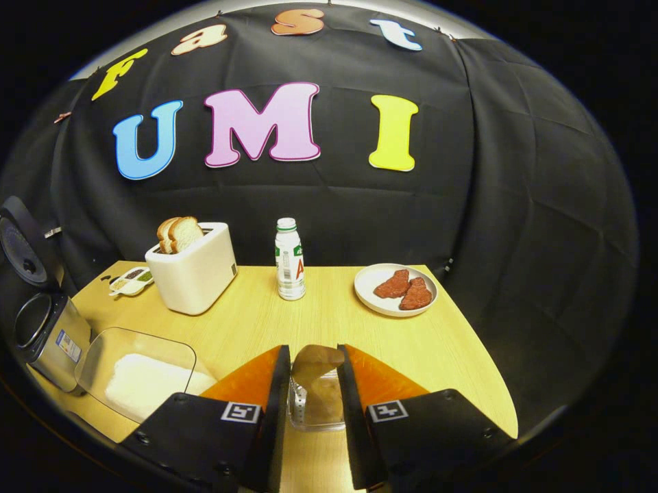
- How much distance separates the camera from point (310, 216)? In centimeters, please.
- 66.1 cm.
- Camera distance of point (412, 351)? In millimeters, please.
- 327 mm.
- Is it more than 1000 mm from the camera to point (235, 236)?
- No.
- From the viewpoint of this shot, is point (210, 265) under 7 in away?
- No.
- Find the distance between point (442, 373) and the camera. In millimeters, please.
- 271 mm.
